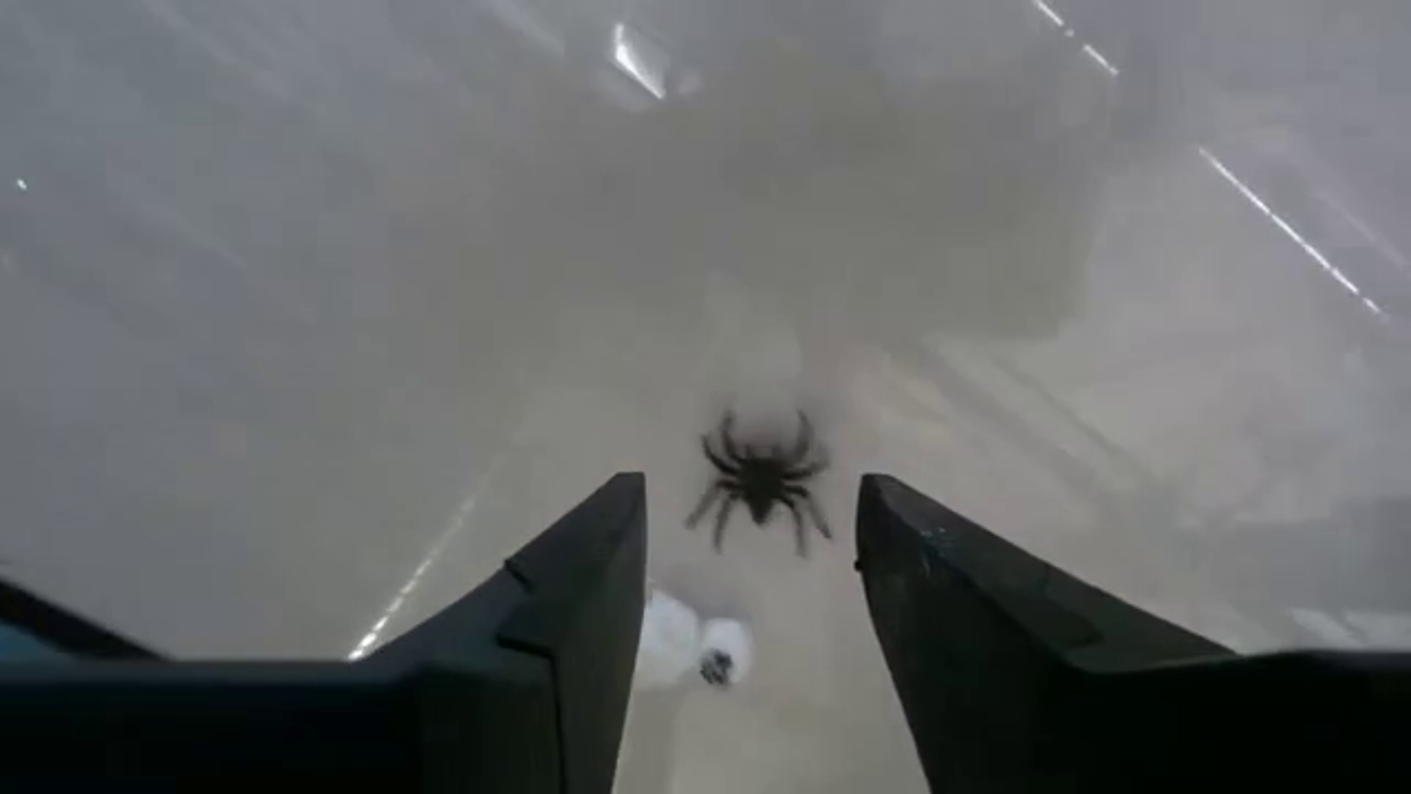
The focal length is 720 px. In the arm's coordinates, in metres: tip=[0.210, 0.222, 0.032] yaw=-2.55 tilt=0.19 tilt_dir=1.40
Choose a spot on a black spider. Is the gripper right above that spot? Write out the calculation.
Black spider: at (761, 481)
Going straight down, the gripper lands at: (780, 415)
Error right in the image ~ -0.002 m
Error up in the image ~ -0.014 m
Image right, in the arm's axes = (cos(yaw), sin(yaw)) = (cos(-2.55), sin(-2.55)) = (-0.830, -0.558)
Image up, in the arm's axes = (-sin(yaw), cos(yaw)) = (0.558, -0.830)
Move = error right * image right + error up * image up = -0.002 * (-0.830, -0.558) + (-0.014) * (0.558, -0.830) = (-0.006, 0.013) m
Target = tip + move = (0.210, 0.222) + (-0.006, 0.013) = (0.204, 0.235) m
Length of the move = sqrt((-0.006)**2 + 0.013**2) = 0.014 m
Lined up (within 0.02 m)? 0.014 < 0.02, so yes
